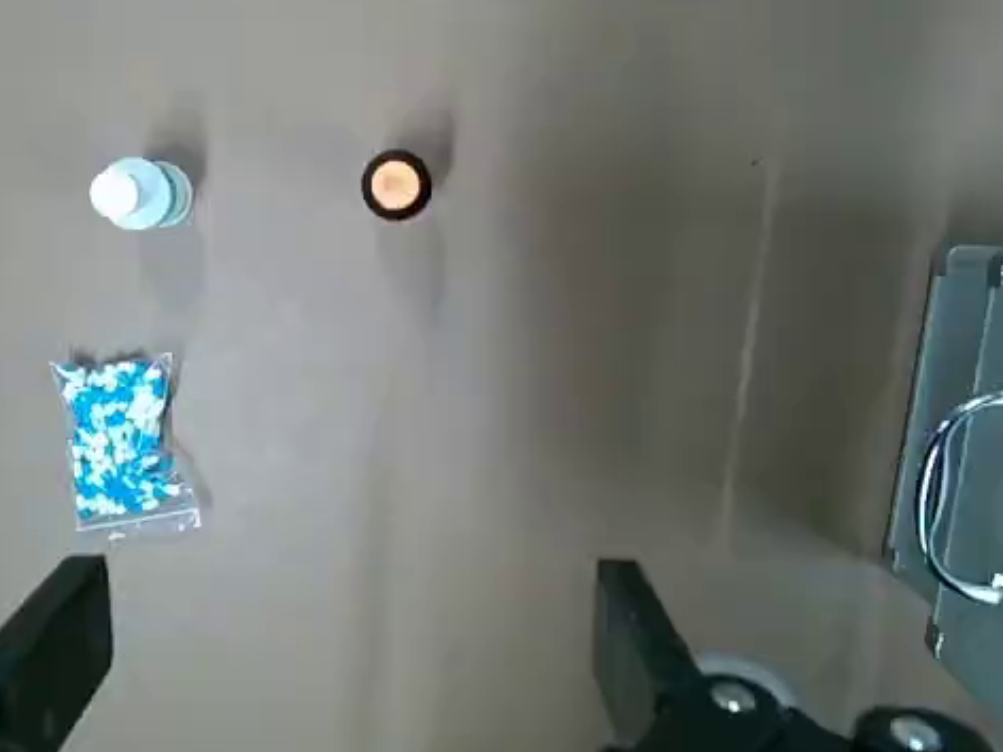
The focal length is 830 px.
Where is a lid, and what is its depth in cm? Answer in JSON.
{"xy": [991, 485], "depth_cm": 45.3}
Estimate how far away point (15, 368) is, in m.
0.613
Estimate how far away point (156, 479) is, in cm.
61.6
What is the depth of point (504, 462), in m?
0.614
